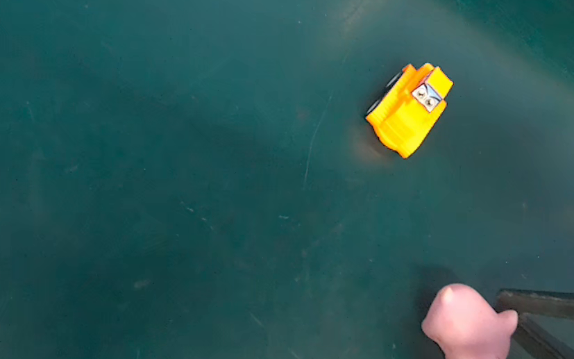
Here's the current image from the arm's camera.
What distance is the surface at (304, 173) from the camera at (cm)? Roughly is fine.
That's 22 cm.

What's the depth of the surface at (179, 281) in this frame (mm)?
Approximately 189 mm.

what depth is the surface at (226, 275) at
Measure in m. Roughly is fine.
0.20 m.

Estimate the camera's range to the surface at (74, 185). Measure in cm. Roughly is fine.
Looks like 18 cm.

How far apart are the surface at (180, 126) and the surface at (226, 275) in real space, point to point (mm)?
60 mm

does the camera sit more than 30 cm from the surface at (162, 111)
no

